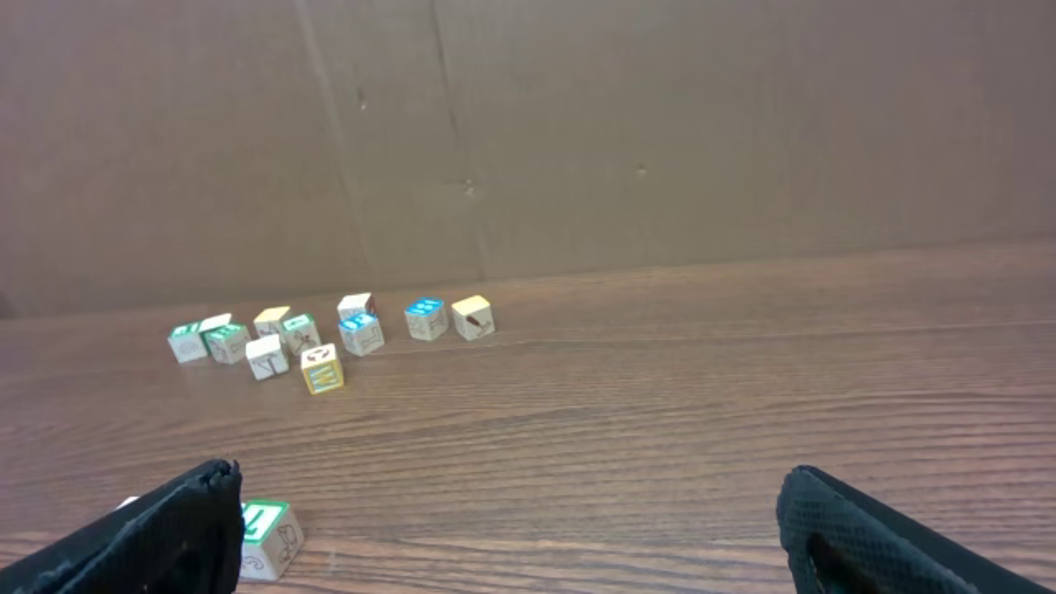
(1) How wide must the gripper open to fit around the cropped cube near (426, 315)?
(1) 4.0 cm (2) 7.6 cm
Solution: (1) 4.0 cm
